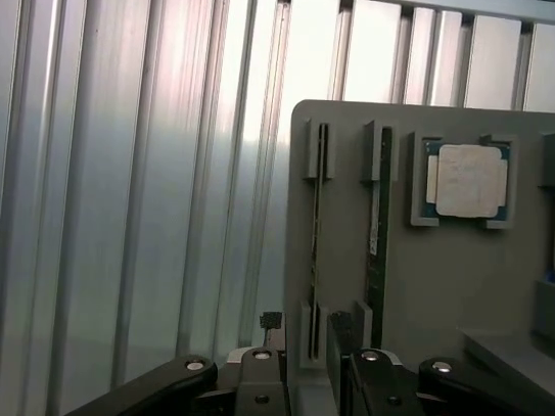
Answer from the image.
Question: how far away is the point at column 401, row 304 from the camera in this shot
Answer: Around 25.5 centimetres.

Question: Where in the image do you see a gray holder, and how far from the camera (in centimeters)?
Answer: column 480, row 302, 25.7 centimetres

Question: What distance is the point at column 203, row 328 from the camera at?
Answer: Around 26.0 centimetres.

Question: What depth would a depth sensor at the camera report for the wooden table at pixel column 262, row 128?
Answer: Can't see any wooden table.

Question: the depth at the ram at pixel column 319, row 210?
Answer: Around 24.6 centimetres.

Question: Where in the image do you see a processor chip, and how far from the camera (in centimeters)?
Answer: column 470, row 181, 24.1 centimetres

